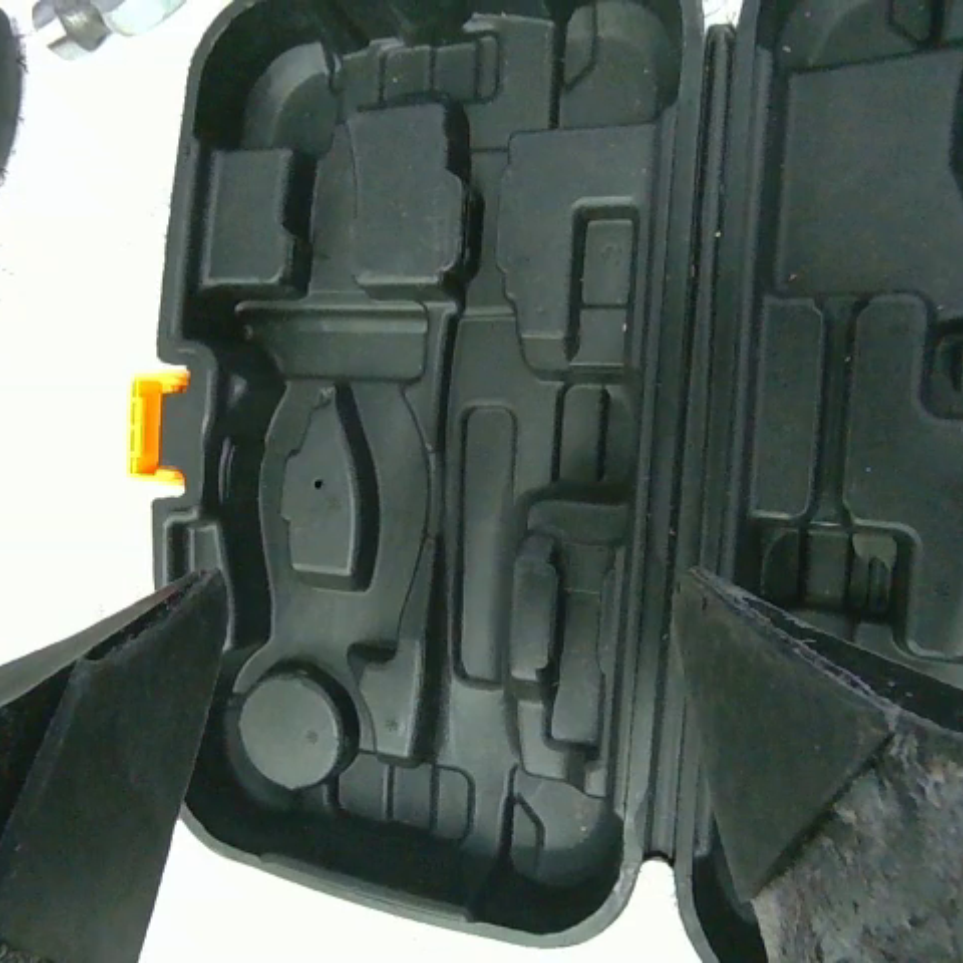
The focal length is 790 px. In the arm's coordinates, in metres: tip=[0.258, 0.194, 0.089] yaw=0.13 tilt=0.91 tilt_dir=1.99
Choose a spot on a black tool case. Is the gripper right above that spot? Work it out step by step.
Black tool case: pixel (566, 301)
Going straight down, the gripper lands at: (525, 558)
Gap right in the picture ≈ 0.011 m
Gap up in the picture ≈ 0.065 m
Picture right, in the arm's axes = (cos(yaw), sin(yaw)) = (cos(0.13), sin(0.13)) = (0.992, 0.130)
Picture up, in the arm's axes = (-sin(yaw), cos(yaw)) = (-0.130, 0.992)
Move = gap right × picture right + gap up × picture up = 0.011 × (0.992, 0.130) + 0.065 × (-0.130, 0.992) = (0.002, 0.066) m
Goal = tip + move = (0.258, 0.194) + (0.002, 0.066) = (0.260, 0.260) m
Distance to move = √(0.002² + 0.066²) = 0.066 m
Lined up (within 0.02 m)? 0.066 ≥ 0.02, so no
